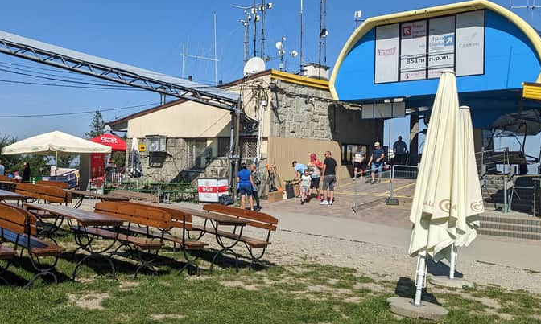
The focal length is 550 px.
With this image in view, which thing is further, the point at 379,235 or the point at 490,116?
the point at 490,116

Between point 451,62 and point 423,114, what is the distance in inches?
257

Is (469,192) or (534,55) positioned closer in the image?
(469,192)

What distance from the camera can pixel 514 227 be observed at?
13.7 metres

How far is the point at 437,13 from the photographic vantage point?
65.3 feet

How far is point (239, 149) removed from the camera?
2161 centimetres

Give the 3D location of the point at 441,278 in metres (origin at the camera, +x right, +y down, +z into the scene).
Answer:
(2.41, 1.64, 7.78)

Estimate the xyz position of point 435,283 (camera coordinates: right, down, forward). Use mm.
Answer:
(2255, 1658, 7532)

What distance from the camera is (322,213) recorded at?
16.9m

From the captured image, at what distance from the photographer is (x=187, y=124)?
79.5 ft

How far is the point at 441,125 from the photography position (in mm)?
5892

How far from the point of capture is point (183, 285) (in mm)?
6252

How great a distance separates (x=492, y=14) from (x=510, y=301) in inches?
586

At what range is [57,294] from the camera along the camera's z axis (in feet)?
17.8

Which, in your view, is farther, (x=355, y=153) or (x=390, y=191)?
(x=355, y=153)

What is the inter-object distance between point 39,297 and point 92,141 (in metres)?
17.2

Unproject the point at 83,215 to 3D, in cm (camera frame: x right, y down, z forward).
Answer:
(-223, 63, 650)

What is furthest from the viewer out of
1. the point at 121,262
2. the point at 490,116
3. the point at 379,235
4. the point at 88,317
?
the point at 490,116

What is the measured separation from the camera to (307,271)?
25.5 ft

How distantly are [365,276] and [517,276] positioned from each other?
263 centimetres

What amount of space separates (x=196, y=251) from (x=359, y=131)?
57.9 feet

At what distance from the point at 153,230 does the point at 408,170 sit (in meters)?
14.0

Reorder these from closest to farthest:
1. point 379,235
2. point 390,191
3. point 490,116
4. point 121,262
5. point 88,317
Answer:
point 88,317, point 121,262, point 379,235, point 390,191, point 490,116
